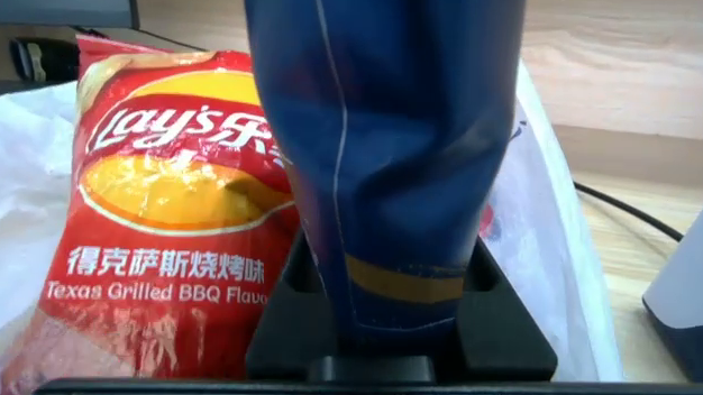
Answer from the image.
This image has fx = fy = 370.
In the real scene, the point at (35, 221) and the point at (577, 39) are separated by 49.2 cm, point to point.
The distance between the lens and the point at (35, 221) is 14.1 cm.
In the real scene, the point at (677, 153) and the point at (471, 327) are separated by 45.8 cm, point to point.
A string stretched from the point at (14, 64) to the point at (21, 155) would measure 58.0 cm.
Checking the point at (14, 64) against the point at (21, 155), the farther from the camera turns out to be the point at (14, 64).
The range from the camera to the point at (471, 327) is 7.1 cm.
